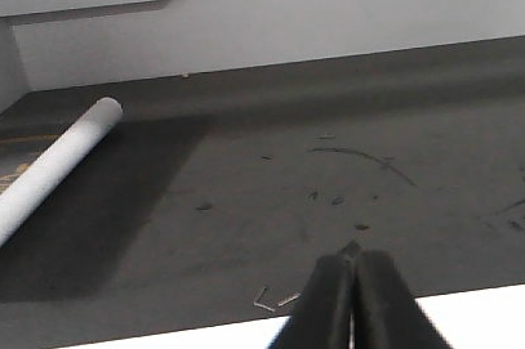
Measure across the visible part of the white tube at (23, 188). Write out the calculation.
Physical span ≈ 2.9 cm
Edge pixels: (15, 180), (39, 202)
Apparent span = √((39 - 15)² + (202 - 180)²) = 33 px
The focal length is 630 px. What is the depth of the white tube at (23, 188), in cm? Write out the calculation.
Distance from the camera = focal length · physical span / apparent span = 630 · 2.9 / 33 = 55.4 cm
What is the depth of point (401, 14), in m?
1.064
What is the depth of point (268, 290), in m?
0.453
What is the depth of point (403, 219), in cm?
53.1
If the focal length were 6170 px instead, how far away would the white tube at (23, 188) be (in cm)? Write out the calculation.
Distance from the camera = focal length · physical span / apparent span = 6170 · 2.9 / 33 = 542.2 cm
